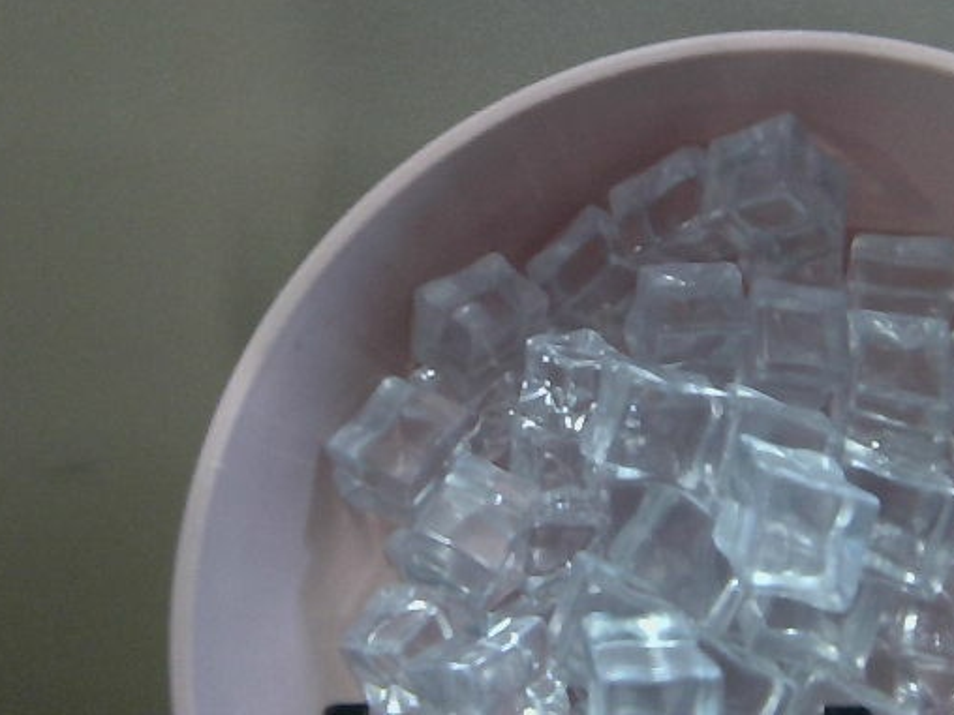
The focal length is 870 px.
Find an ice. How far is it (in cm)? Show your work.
Location: (389, 453)
Edge pixels: (351, 501), (435, 393)
Size in pixels = sqrt((435 - 351)^2 + (501 - 393)^2) = 137 px
True size: about 2.9 cm
Distance from the camera = focal length * true size / size in pixels = 870 * 2.9 / 137 = 18.4 cm
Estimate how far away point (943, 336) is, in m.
0.184
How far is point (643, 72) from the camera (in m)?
0.148
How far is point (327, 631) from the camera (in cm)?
19.0
